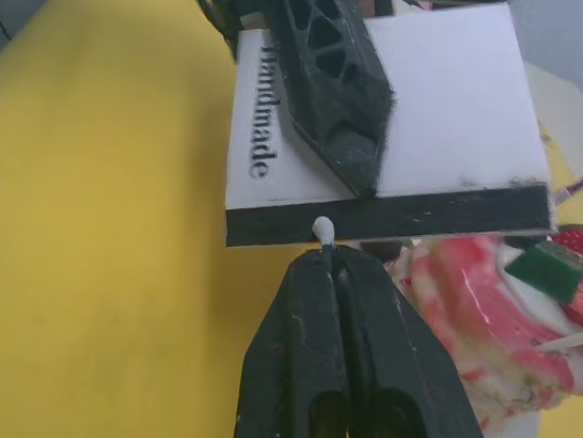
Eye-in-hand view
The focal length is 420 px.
(1) How far does the match @ (324, 229) sit from the black striking strip @ (402, 216)?
1) 18 mm 2) 31 mm
Solution: 1) 18 mm
(2) What distance separates the match @ (324, 229) from the camera?
1) 100 mm 2) 58 mm
Solution: 1) 100 mm
(3) What depth would a depth sensor at the camera report for the black striking strip @ (402, 216)?
1) 157 mm 2) 97 mm 3) 37 mm 4) 60 mm
Solution: 2) 97 mm
(4) Estimate how far from the lens the point at (164, 225) is.
1) 46 mm 2) 92 mm 3) 184 mm
Solution: 3) 184 mm
(5) Quick one: depth of the point at (264, 83)?
1) 315 mm 2) 193 mm 3) 118 mm 4) 72 mm
Solution: 3) 118 mm
(6) For this image, determine the depth of the point at (486, 403).
1) 154 mm 2) 473 mm 3) 270 mm
Solution: 1) 154 mm
